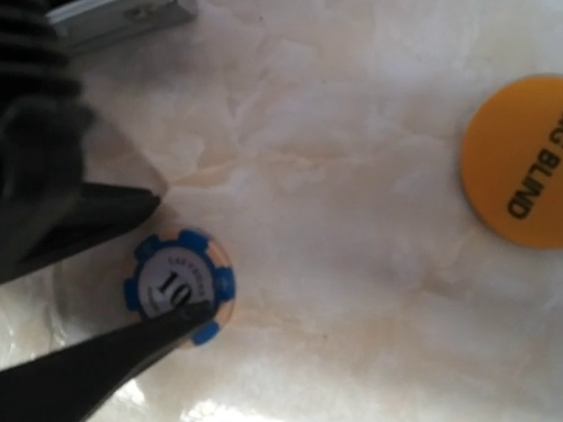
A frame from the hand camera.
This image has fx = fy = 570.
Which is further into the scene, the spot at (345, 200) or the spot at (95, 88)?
the spot at (95, 88)
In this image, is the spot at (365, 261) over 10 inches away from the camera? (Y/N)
N
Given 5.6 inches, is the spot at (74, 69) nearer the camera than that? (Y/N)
N
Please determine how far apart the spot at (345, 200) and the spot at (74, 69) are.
4.5 inches
